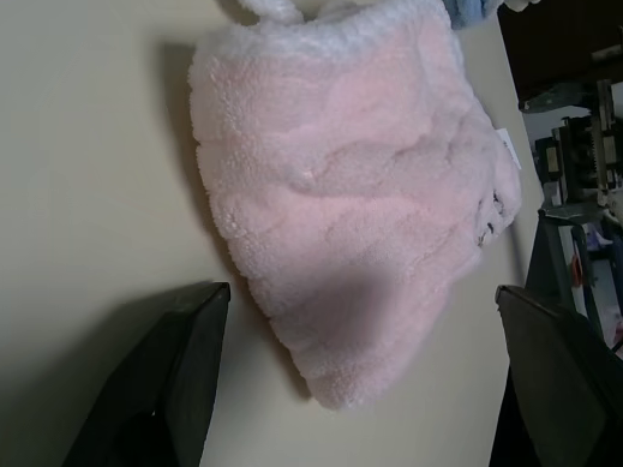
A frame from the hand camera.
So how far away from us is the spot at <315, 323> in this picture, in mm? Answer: 138
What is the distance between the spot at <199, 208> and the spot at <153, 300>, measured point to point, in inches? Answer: 1
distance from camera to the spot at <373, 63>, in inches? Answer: 6
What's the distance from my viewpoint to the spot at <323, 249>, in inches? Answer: 5
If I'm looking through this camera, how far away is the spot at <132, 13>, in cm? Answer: 12
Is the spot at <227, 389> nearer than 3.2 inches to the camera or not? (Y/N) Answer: N
